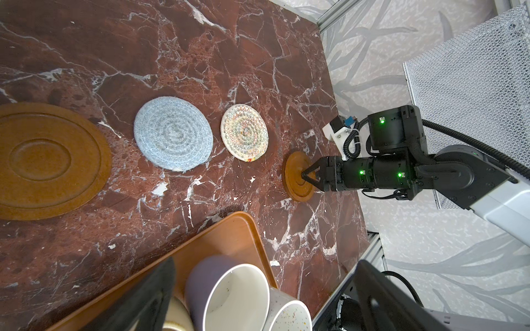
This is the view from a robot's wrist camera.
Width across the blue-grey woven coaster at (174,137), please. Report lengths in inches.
4.1
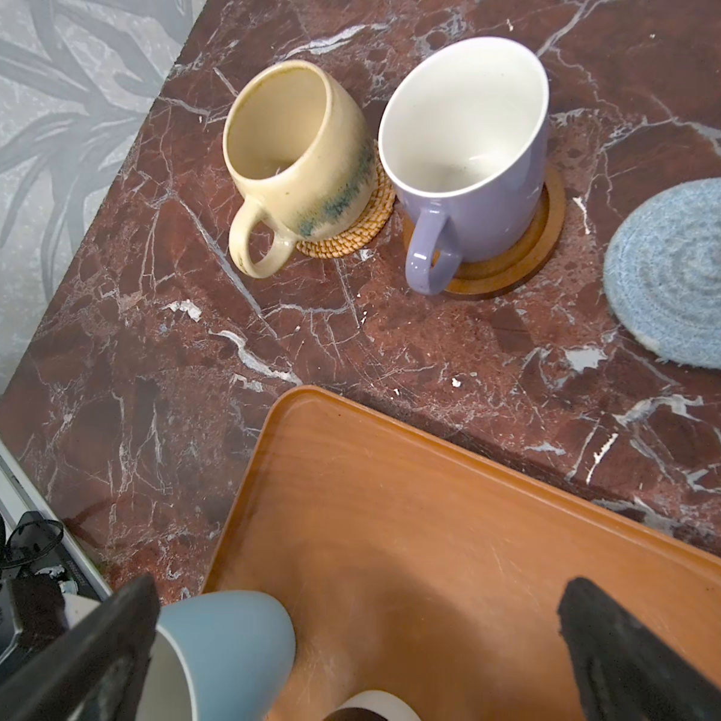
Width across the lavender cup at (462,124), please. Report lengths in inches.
3.1
